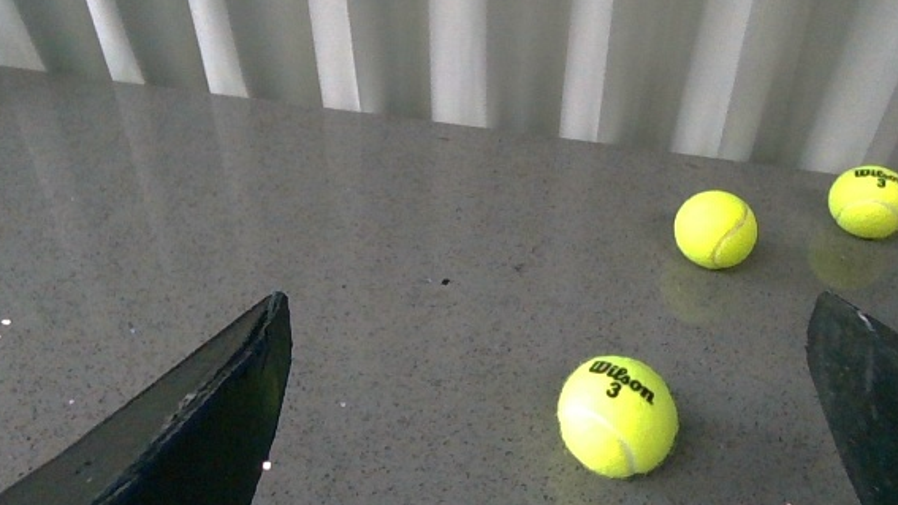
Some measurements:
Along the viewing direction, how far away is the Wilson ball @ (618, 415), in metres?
0.351 meters.
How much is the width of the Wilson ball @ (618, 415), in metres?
0.068 meters.
